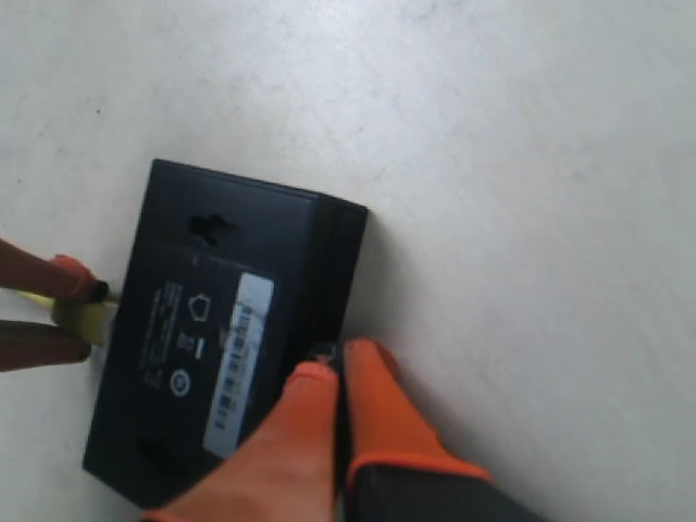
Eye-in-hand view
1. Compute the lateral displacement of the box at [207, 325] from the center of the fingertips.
Left: 0.029 m
